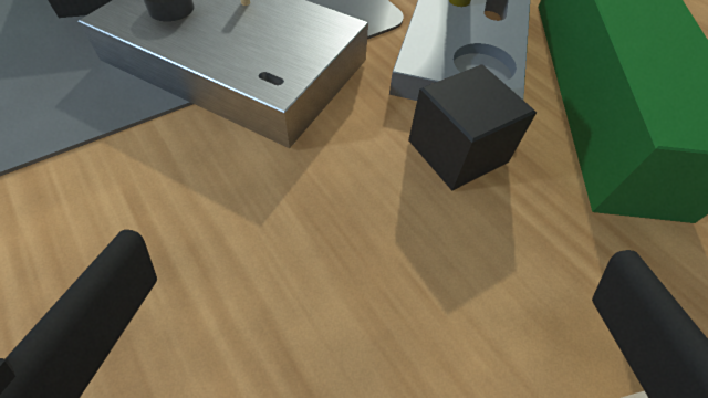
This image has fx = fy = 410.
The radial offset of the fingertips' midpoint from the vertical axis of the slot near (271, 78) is 124 millimetres.
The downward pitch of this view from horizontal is 56 degrees.
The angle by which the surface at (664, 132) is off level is 0 degrees.
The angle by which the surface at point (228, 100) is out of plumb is 0 degrees.
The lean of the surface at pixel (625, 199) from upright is 0 degrees.
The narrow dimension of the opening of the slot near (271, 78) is 6 millimetres.
